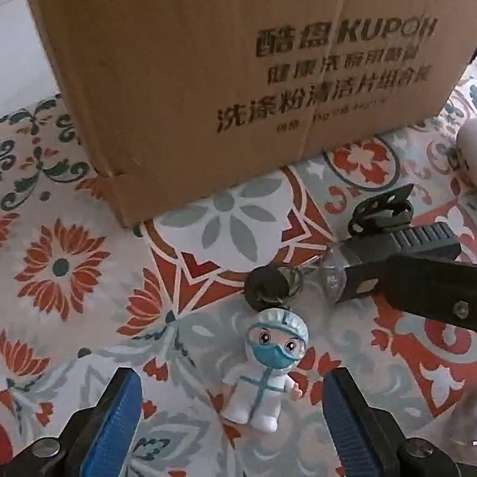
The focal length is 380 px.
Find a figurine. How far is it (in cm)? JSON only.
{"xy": [258, 384], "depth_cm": 14.8}
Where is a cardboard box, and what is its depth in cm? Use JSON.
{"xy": [234, 23], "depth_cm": 10.4}
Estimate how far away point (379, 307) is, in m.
0.18
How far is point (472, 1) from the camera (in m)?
0.12
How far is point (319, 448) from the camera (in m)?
0.15
